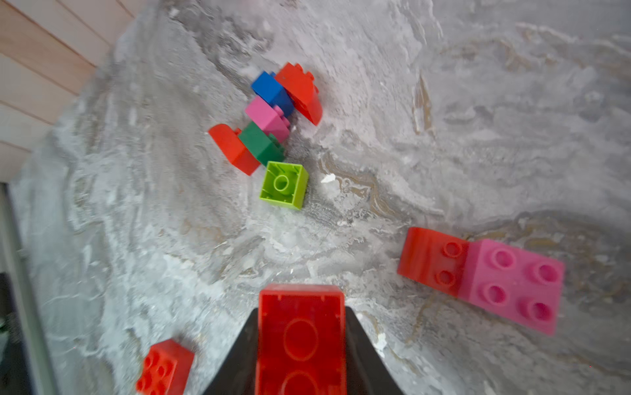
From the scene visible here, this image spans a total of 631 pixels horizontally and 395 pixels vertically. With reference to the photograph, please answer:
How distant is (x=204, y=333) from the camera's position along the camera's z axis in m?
0.191

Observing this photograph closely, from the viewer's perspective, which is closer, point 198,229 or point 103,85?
point 198,229

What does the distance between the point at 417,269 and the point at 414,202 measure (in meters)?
0.048

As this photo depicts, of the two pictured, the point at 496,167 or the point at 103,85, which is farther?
the point at 103,85

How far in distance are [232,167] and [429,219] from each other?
18.4 cm

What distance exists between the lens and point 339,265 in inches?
6.68

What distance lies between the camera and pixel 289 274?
0.589ft

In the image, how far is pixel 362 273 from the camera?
16.4cm

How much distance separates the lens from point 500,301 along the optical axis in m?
0.104

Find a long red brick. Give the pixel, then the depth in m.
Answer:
[301, 308], 0.081 m

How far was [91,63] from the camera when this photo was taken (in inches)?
15.82

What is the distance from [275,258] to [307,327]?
0.111 metres

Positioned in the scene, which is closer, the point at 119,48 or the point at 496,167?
the point at 496,167

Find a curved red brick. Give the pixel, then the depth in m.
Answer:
(431, 260), 0.135 m

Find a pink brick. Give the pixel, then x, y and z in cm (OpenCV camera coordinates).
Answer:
(512, 284), at (10.1, 4.0, 10.7)

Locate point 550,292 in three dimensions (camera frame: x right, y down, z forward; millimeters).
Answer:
(115, 42, 102)

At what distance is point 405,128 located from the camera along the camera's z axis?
181 mm

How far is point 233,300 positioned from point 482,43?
0.287 meters

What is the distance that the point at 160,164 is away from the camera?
265 mm

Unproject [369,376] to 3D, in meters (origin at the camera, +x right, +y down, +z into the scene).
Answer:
(0.018, 0.046, 0.060)
